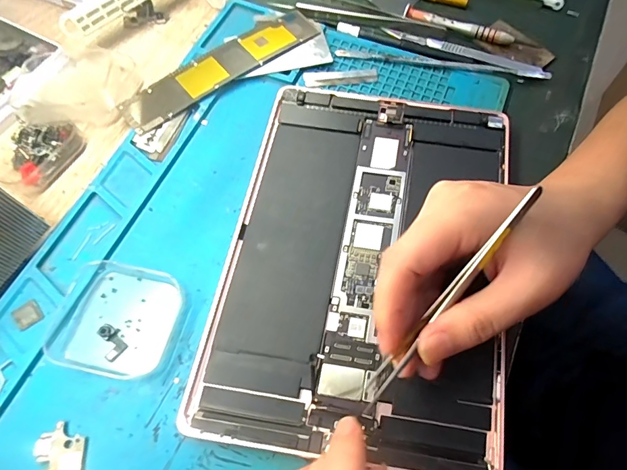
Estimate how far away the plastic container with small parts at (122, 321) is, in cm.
23.0
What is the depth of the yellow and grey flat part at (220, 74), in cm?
30.7
